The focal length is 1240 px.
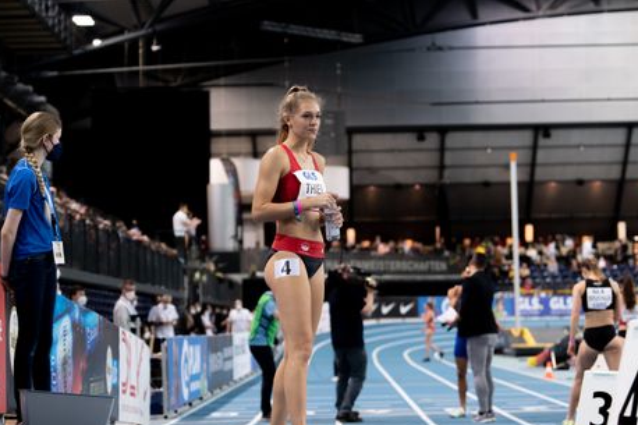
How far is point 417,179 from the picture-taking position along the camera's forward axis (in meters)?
60.4

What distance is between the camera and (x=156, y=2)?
134 ft

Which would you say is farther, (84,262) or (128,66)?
(128,66)

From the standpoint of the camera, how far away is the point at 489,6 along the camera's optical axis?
52.4 m

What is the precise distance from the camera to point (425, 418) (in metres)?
14.6

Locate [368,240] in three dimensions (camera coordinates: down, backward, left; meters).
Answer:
(1.42, -63.02, -2.52)

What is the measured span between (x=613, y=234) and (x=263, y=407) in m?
50.3

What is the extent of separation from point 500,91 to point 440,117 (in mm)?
2889

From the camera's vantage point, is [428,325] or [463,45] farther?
[463,45]

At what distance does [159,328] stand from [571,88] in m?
35.4

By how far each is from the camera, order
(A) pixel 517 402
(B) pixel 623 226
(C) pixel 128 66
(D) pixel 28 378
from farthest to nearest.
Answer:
(B) pixel 623 226 → (C) pixel 128 66 → (A) pixel 517 402 → (D) pixel 28 378

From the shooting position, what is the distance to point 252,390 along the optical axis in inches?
919

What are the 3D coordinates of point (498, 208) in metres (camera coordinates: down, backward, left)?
(-0.21, -61.97, -8.97)

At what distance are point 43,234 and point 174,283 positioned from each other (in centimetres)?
2791

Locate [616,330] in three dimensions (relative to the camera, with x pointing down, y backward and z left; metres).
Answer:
(1.06, -11.00, -2.65)

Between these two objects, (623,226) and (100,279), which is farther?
(623,226)

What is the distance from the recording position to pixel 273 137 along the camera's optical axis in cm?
5734

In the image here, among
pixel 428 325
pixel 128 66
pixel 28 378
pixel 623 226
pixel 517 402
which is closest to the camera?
pixel 28 378

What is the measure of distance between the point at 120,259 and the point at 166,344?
492 inches

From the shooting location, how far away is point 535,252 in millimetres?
56205

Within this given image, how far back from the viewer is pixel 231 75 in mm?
54116

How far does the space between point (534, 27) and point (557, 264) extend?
1071 centimetres

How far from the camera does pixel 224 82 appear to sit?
54.2m
